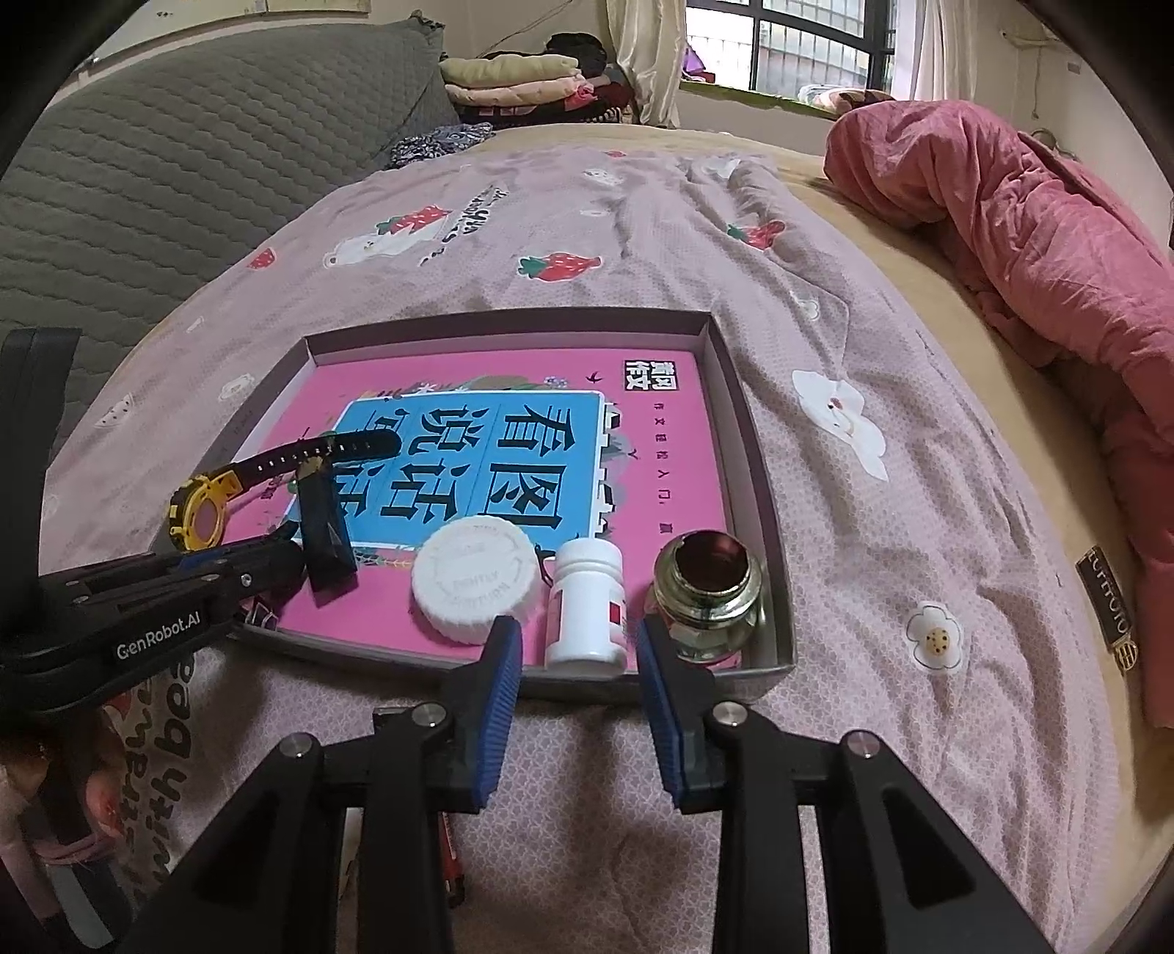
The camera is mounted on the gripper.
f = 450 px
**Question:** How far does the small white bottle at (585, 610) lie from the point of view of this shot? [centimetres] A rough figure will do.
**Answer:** Looks like 14 cm.

